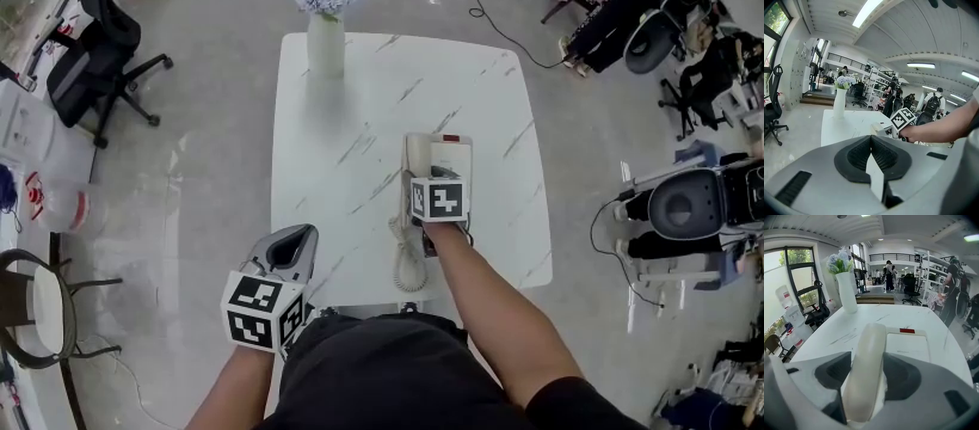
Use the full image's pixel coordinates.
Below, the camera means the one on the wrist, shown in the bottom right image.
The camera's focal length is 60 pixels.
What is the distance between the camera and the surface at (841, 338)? That's 0.23 m.
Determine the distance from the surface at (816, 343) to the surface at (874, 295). ~2.89 m
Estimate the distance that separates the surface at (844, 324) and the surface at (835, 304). Estimated: 2.18 m.
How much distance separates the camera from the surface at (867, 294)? I'd say 2.98 m.
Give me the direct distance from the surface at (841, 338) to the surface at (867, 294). Straight line: 3.12 m.
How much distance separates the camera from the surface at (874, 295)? Looks like 2.75 m.
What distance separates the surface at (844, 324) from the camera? It's about 0.31 m away.
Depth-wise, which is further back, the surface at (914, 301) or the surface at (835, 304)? The farther one is the surface at (914, 301).
